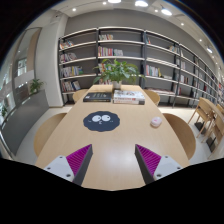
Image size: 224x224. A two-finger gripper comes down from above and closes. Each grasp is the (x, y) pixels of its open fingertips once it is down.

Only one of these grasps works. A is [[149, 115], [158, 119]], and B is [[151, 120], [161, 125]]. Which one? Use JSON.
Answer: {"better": "B", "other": "finger_hits_object"}

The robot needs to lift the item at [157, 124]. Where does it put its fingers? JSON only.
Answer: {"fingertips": [[149, 121], [160, 127]]}

